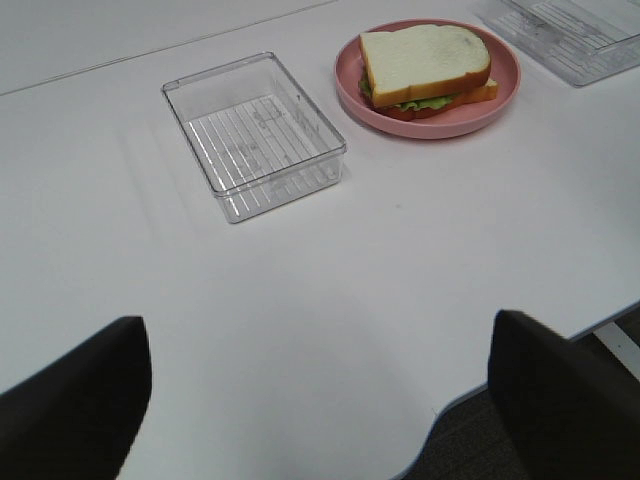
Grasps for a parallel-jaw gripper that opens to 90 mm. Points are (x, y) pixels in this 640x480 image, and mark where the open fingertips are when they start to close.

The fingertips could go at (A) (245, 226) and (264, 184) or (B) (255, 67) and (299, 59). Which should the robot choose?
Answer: A

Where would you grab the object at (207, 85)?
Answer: [[285, 129], [334, 115]]

